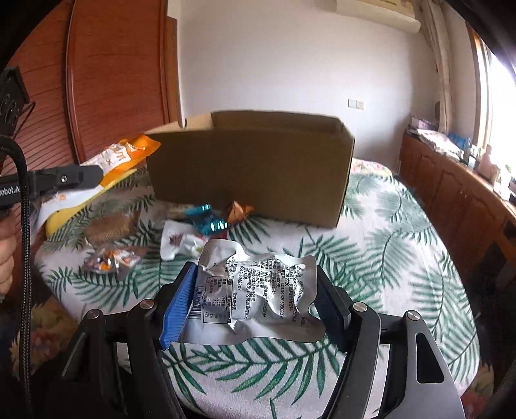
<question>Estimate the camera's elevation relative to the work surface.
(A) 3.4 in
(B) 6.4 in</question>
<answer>(B) 6.4 in</answer>
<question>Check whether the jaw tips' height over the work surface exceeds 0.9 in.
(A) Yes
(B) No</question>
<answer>(A) Yes</answer>
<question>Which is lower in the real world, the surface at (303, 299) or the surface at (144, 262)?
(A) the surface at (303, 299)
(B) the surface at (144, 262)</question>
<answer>(B) the surface at (144, 262)</answer>
